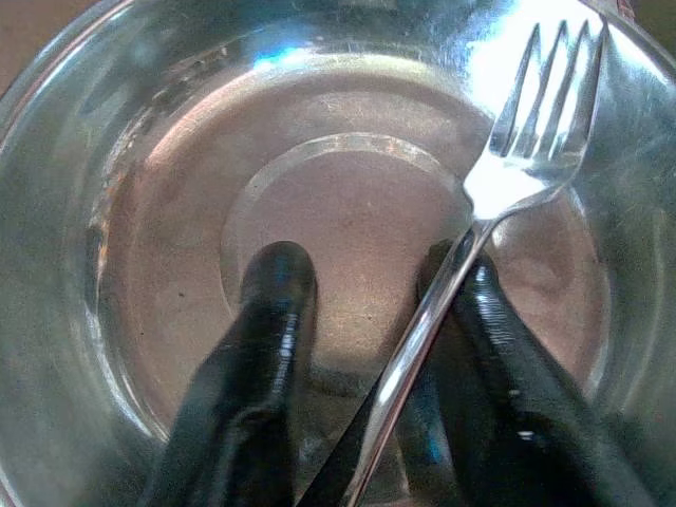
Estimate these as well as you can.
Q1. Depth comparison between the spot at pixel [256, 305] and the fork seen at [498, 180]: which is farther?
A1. fork seen at [498, 180]

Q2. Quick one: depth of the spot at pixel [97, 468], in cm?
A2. 9.3

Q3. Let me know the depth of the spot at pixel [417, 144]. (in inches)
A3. 5.1

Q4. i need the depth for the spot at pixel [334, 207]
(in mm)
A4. 124

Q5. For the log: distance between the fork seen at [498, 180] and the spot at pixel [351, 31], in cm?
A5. 6.6

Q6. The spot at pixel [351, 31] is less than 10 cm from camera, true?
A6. no

